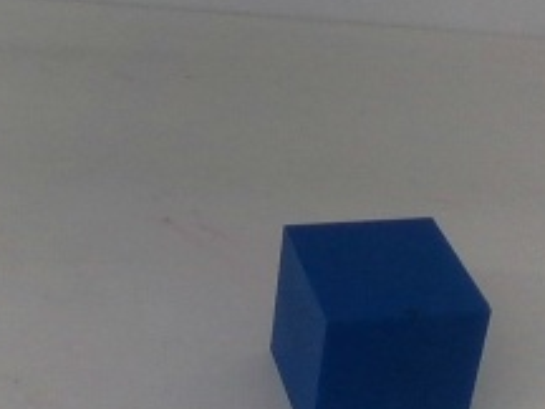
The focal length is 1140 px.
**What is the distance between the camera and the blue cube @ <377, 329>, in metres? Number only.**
0.329

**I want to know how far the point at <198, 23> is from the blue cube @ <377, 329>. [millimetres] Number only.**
330

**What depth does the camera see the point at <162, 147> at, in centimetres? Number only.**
50.2

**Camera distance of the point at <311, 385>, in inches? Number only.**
13.5

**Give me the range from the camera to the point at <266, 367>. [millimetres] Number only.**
385

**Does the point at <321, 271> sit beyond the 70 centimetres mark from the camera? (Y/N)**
N

